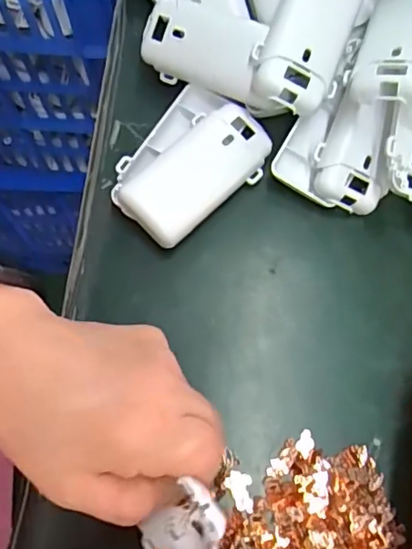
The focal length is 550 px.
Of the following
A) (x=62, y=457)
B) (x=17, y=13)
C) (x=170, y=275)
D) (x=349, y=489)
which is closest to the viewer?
(x=62, y=457)

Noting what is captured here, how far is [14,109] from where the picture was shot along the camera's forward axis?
59.0cm

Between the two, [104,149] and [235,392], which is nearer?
[235,392]

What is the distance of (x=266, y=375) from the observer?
0.986ft

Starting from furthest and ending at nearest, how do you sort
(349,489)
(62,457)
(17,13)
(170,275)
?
(17,13)
(170,275)
(349,489)
(62,457)

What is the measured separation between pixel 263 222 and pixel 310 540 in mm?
170

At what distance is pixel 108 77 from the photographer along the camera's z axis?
362 millimetres

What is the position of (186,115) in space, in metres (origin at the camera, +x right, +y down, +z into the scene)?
(-0.012, -0.098, 0.338)

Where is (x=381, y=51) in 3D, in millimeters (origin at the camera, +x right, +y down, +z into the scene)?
(92, -117, 289)

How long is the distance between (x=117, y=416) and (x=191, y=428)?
33 millimetres

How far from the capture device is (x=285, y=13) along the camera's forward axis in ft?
1.011

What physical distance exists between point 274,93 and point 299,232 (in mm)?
79

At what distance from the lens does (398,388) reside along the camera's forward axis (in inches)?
11.83

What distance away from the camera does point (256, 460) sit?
11.31 inches

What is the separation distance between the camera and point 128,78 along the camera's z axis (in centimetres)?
35.6

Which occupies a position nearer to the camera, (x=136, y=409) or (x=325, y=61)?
(x=136, y=409)

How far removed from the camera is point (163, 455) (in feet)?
0.708

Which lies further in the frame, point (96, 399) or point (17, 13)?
point (17, 13)

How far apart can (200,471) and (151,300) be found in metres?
0.110

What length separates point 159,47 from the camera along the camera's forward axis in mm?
333

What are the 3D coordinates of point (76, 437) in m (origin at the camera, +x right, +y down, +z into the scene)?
(-0.049, 0.061, 0.209)

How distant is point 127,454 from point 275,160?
0.620ft

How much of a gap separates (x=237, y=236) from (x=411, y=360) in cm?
11.9
